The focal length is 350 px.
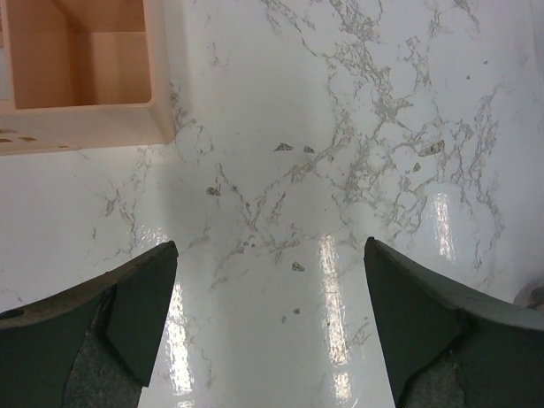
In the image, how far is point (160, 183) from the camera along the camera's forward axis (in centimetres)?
25.1

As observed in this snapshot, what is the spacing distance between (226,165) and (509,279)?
259mm

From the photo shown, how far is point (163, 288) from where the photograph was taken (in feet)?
0.43

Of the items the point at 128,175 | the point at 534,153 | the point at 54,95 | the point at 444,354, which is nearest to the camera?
the point at 444,354

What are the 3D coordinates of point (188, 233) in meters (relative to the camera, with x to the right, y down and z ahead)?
(-0.061, 0.021, 0.253)

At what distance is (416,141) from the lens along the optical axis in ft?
0.93

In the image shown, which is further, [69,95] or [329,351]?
[329,351]

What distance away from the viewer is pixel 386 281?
0.12 metres

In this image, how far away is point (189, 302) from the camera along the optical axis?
25.2 centimetres

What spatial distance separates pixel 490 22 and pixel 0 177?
0.41 meters

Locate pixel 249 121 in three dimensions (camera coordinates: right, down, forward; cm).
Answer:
(-1.7, -6.2, 26.2)

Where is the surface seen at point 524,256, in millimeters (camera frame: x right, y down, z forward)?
(220, 45, 298)

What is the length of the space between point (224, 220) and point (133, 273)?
153 mm

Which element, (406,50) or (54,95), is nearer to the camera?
(54,95)

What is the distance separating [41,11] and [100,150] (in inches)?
3.44

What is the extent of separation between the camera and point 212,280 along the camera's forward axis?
0.836ft

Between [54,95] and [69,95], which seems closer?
[54,95]

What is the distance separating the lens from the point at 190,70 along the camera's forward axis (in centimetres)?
25.6

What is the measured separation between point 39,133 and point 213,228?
0.12m

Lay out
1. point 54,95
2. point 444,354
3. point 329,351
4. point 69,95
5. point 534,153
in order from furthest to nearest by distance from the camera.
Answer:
point 534,153 > point 329,351 > point 69,95 > point 54,95 > point 444,354

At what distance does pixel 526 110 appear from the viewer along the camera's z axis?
30.3cm

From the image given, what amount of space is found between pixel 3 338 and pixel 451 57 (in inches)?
13.39

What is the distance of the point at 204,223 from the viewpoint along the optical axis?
255 millimetres
